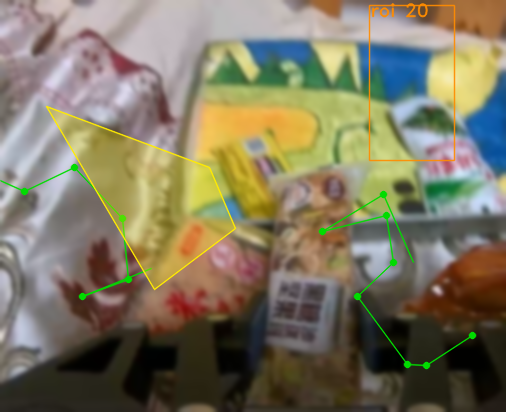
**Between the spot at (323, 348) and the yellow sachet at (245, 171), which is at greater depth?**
the yellow sachet at (245, 171)

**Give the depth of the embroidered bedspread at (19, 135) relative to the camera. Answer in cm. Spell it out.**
twenty-eight centimetres

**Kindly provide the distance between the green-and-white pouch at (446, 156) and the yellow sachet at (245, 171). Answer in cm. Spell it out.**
eighteen centimetres

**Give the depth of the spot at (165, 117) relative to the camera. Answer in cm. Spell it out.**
thirty-eight centimetres

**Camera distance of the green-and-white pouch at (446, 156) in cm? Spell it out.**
thirty-one centimetres

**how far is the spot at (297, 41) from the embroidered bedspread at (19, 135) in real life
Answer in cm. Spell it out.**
thirty-one centimetres

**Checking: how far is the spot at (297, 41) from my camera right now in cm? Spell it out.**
forty-two centimetres

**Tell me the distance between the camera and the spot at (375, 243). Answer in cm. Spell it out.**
twenty-eight centimetres

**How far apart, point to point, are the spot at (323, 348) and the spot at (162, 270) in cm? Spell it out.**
twelve centimetres

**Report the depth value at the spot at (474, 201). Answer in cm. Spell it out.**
twenty-eight centimetres

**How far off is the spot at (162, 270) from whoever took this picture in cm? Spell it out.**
twenty-three centimetres

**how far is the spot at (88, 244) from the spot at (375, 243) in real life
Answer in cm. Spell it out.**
twenty-one centimetres

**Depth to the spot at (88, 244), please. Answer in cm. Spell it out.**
twenty-four centimetres

